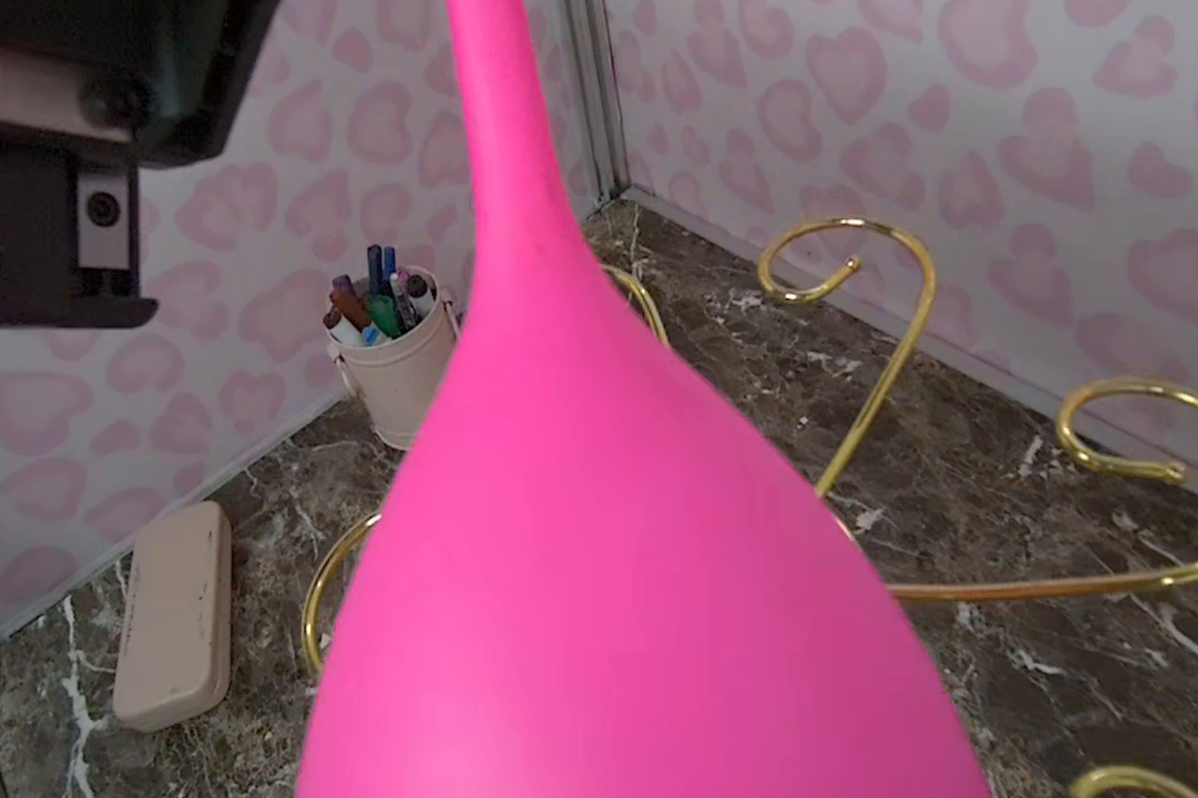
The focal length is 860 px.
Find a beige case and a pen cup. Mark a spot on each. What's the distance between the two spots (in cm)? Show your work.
Beige case: pixel (171, 662), depth ≈ 59.7 cm
Pen cup: pixel (392, 374), depth ≈ 67.3 cm
Offset across the image ≈ 23.0 cm
Depth offset = 67.3 - 59.7 = 7.6 cm
Distance = √(offset across the image² + depth offset²) = √(23.0² + 7.6²) = 24.2 cm
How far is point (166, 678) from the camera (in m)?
0.590
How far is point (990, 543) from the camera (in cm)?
58.6
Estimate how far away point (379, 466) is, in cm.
72.6
